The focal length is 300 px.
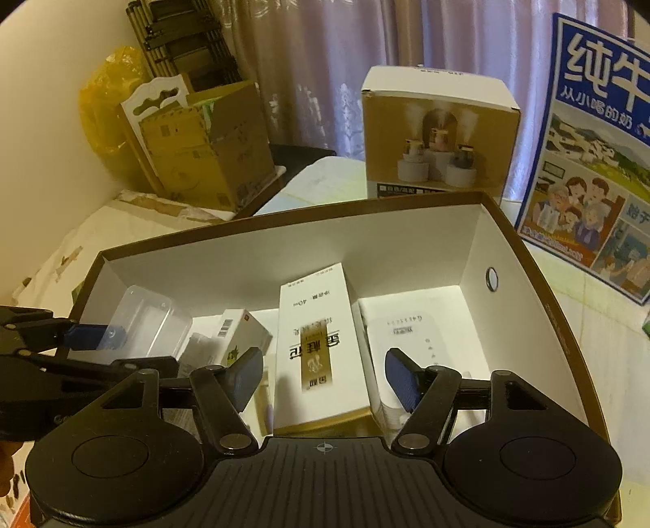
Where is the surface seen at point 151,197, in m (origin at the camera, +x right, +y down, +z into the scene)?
(-0.732, -0.349, 1.091)

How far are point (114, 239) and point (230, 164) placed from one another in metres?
0.551

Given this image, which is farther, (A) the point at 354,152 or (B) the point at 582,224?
(A) the point at 354,152

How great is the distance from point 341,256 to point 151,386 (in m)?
0.193

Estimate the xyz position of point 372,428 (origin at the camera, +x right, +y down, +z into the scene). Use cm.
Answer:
(2.5, 8.0, 15.0)

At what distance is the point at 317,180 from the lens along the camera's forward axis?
0.446 meters

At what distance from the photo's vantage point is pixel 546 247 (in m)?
0.301

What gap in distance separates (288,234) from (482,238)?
0.513ft

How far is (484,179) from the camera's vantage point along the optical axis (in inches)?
9.02

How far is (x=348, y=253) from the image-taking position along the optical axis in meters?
0.248

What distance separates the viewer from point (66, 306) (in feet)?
2.481

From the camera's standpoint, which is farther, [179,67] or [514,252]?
[179,67]

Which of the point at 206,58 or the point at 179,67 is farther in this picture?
the point at 206,58

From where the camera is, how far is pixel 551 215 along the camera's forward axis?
0.273m

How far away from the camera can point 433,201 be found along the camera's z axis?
212mm

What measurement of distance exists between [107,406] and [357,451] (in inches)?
2.63

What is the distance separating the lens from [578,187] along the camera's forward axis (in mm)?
226

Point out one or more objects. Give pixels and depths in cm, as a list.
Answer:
- white carton (321, 349): 19.1 cm
- brown-rimmed storage box (284, 219): 21.8 cm
